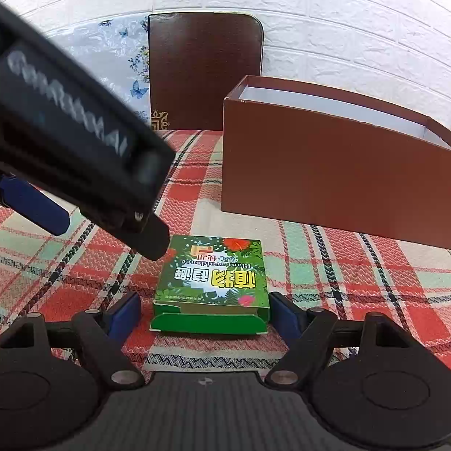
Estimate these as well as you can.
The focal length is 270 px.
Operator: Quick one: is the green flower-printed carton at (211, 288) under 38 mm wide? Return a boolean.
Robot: false
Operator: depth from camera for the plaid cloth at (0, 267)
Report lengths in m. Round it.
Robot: 0.18
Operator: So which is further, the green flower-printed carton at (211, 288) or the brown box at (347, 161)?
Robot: brown box
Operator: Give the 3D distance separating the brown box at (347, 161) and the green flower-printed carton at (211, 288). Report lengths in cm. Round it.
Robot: 15
